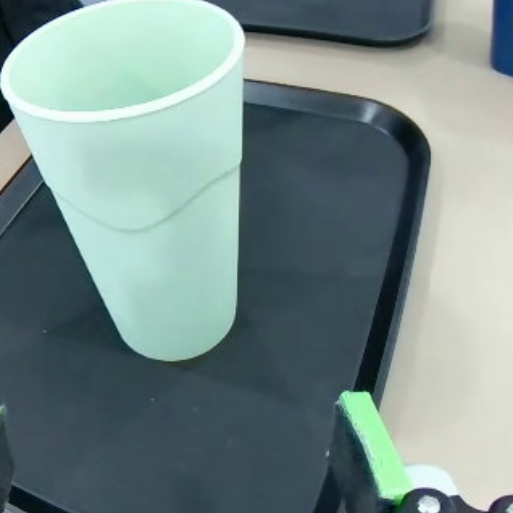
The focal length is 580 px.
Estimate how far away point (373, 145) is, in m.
0.38
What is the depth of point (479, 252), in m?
0.32
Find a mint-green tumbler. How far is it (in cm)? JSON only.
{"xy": [152, 194], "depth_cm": 19.7}
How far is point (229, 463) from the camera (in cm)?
25.6
